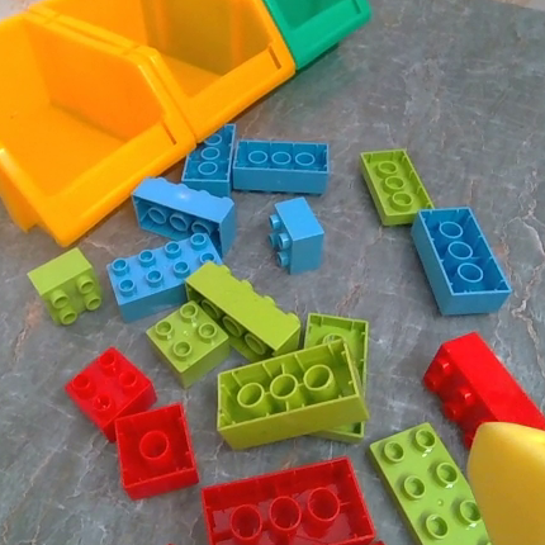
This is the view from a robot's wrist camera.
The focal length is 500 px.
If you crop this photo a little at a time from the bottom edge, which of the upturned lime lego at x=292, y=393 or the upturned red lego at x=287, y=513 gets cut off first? the upturned red lego
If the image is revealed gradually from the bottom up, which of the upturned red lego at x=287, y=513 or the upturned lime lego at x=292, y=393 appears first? the upturned red lego
